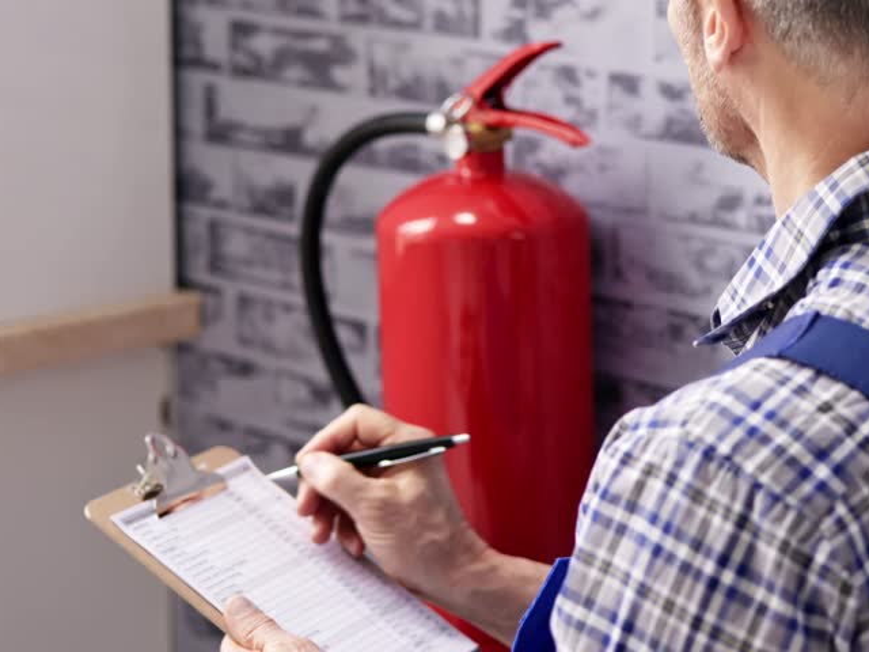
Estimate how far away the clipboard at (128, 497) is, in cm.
183.5
